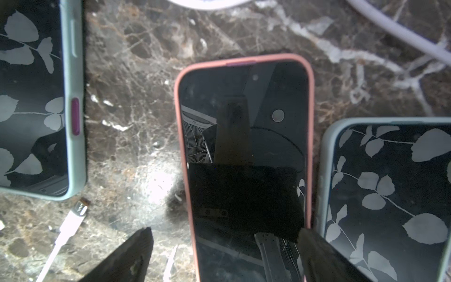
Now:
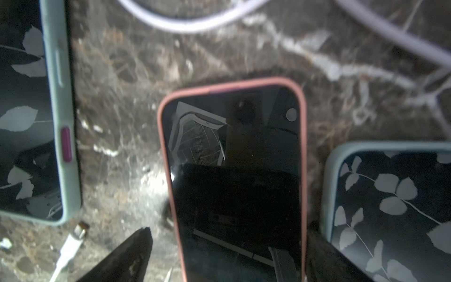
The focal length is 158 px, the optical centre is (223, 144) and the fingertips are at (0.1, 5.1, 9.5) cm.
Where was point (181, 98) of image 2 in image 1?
[199, 69]
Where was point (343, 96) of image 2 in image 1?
[342, 78]
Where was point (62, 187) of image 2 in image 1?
[69, 160]
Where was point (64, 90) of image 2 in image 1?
[76, 61]
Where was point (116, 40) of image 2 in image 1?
[132, 15]
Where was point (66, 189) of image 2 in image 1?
[72, 162]
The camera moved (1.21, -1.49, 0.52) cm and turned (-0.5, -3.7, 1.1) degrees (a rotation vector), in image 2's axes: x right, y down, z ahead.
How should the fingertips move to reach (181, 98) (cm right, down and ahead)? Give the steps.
Match in image 1: (199, 69)
Lens distortion: small, but non-square pixels can throw off triangulation
Estimated depth ≈ 8.4 cm
Right of the camera ≈ -2.2 cm
Down from the camera ≈ -2.3 cm
Offset = (right, down, depth) - fingertips = (-2.2, -2.3, 8.4) - (0.1, 5.1, 9.5) = (-2.3, -7.4, -1.1) cm
Between the fingers? no
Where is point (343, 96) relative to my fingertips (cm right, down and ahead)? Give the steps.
Match in image 1: (342, 78)
Lens distortion: small
Without the rotation = (342, 78) rotated by (0.5, 3.7, -1.1) degrees = (358, 70)
Parallax in y = 70 - 96 = -26 px
Pixels from centre = 70 - 144 = -74 px
Depth = (focal length * move down - pixels from centre * move ahead) / parallax = (158 * (-1.49) - (-74) * 0.52) / (-26) = (-235.42 - (-38.48)) / (-26) = -196.94 / (-26) = 7.6 cm
Right of the camera ≈ 5.8 cm
Down from the camera ≈ -2.1 cm
Offset = (right, down, depth) - fingertips = (5.8, -2.1, 7.6) - (0.1, 5.1, 9.5) = (5.7, -7.2, -1.9) cm
Between the fingers? no
